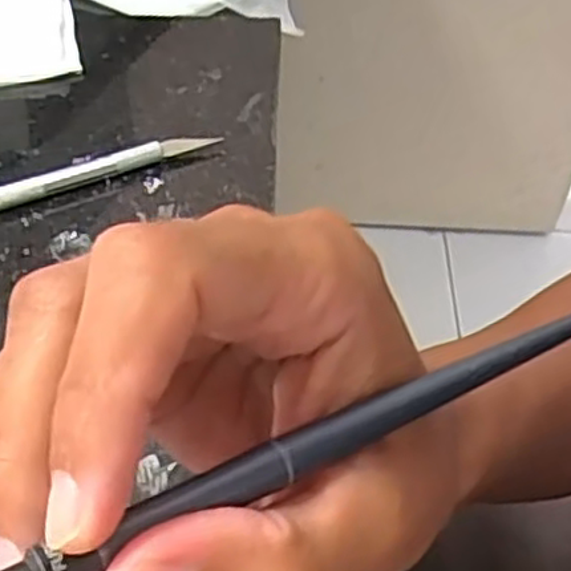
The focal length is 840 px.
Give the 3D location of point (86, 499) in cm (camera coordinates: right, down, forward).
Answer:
(-2.9, 3.1, 11.9)

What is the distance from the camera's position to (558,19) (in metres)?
1.227

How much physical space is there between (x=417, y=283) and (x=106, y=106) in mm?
1164

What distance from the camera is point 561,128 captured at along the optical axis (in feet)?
4.403

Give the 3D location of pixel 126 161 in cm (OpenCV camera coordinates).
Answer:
(-6.2, -4.7, 32.2)

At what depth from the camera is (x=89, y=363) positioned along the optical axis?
0.406 feet

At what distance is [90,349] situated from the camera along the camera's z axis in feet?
0.409

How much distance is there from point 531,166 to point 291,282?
130.7 cm

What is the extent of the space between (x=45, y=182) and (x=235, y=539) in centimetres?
21.3

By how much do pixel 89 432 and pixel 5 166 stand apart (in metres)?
0.232

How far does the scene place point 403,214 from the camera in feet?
4.654

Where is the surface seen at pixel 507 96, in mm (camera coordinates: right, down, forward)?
(323, -277, 1295)

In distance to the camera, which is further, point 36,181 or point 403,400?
point 36,181

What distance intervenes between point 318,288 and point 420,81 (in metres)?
1.170

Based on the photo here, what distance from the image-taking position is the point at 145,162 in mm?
326

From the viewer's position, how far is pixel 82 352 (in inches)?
4.96

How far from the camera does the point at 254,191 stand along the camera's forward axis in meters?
0.323

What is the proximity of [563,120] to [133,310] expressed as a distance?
1310 millimetres

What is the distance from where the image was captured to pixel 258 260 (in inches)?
5.55
